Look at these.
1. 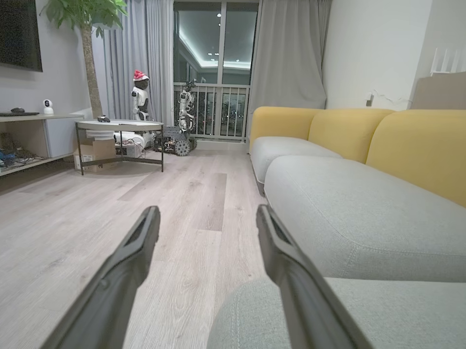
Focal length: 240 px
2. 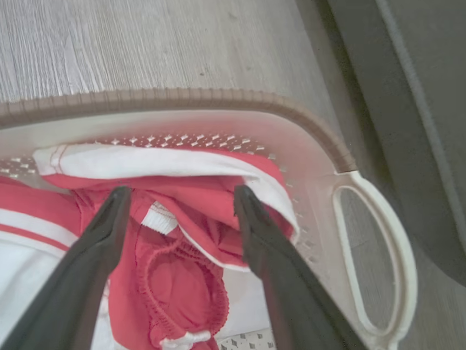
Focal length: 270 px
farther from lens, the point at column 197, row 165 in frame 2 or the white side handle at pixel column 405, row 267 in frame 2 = the white side handle at pixel column 405, row 267 in frame 2
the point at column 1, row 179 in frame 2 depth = 0.14 m
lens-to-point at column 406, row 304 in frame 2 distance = 0.17 m
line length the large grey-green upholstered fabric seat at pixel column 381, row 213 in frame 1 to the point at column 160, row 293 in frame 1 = 0.73 m
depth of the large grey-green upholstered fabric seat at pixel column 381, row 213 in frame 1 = 0.73 m
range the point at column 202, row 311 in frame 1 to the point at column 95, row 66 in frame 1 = 3.14 m
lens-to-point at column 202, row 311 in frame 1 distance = 0.76 m
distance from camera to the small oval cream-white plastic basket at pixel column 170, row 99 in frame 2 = 0.14 m
